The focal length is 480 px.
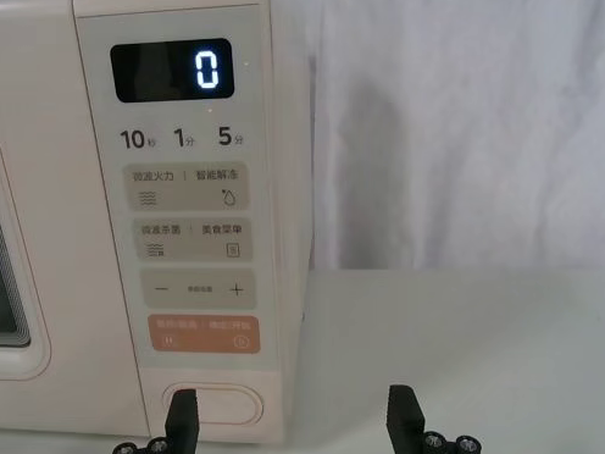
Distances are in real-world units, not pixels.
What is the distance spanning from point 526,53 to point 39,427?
55.4cm

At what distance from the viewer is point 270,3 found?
0.205 metres

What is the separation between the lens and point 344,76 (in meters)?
0.535

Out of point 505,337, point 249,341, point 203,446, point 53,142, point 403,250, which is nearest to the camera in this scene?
point 53,142

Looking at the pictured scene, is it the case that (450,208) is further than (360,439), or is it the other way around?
(450,208)

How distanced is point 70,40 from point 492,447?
0.316 metres

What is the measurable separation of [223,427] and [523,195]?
45.2 centimetres

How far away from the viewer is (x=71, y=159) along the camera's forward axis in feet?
0.719

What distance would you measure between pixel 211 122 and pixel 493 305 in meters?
0.342

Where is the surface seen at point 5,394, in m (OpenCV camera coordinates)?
(-0.179, 0.101, 0.273)

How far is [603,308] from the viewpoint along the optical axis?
0.443 metres

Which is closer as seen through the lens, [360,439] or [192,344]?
[192,344]

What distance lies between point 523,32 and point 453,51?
7.1 cm

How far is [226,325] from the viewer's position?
245mm

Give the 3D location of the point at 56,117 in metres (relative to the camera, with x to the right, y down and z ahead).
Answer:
(-0.112, -0.050, 0.212)

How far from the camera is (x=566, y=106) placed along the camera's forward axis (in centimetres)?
53.7

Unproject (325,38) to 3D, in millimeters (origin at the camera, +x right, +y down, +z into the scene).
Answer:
(23, -201, 521)

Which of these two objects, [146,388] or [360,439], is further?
[360,439]

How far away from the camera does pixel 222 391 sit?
0.855ft

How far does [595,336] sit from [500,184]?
0.217 meters

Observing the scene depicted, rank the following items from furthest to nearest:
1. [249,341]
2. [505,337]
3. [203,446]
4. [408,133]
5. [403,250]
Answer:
[403,250] > [408,133] > [505,337] > [203,446] > [249,341]

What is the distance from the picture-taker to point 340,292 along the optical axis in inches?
18.73

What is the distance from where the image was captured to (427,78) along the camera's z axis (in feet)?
1.749
